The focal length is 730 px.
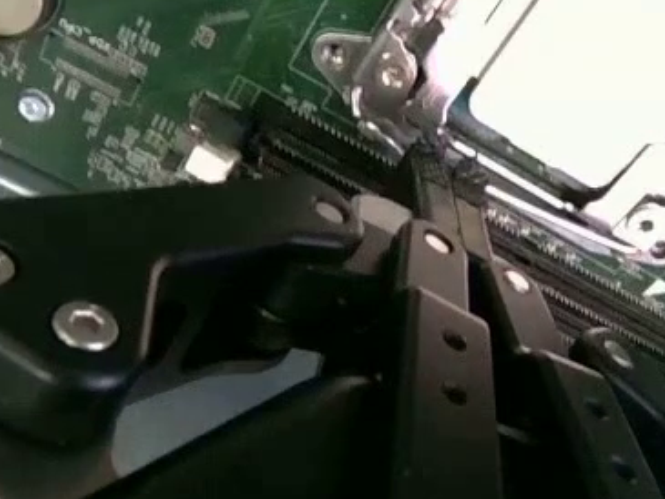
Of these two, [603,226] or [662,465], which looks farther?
[603,226]

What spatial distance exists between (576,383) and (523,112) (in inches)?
2.86

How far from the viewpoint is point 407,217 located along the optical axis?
13.4 cm

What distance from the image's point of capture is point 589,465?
0.080 meters

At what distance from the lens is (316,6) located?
15.0 centimetres

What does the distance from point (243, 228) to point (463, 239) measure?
0.150ft

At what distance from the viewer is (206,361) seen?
0.104 m

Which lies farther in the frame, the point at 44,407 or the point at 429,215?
the point at 429,215

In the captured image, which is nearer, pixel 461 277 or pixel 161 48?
pixel 461 277

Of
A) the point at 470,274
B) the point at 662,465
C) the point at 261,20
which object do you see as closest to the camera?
the point at 662,465

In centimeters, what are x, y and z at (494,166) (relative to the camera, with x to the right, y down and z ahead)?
(3.7, -1.9, 16.2)

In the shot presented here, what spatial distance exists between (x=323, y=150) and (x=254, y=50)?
2.7 centimetres

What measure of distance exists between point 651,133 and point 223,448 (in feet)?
0.397

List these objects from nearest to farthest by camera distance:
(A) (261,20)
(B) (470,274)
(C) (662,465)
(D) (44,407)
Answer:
1. (D) (44,407)
2. (C) (662,465)
3. (B) (470,274)
4. (A) (261,20)

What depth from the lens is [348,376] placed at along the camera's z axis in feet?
0.292

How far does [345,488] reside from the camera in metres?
0.073

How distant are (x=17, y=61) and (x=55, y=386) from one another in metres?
0.118

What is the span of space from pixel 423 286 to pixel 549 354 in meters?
0.020

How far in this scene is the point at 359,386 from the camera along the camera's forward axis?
0.286 ft

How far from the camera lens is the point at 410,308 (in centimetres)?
9.4

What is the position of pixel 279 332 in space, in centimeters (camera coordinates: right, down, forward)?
(-0.8, 1.2, 10.9)

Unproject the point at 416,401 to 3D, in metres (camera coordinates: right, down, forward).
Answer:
(0.009, 0.016, 0.078)

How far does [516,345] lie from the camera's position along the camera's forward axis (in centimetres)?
10.4
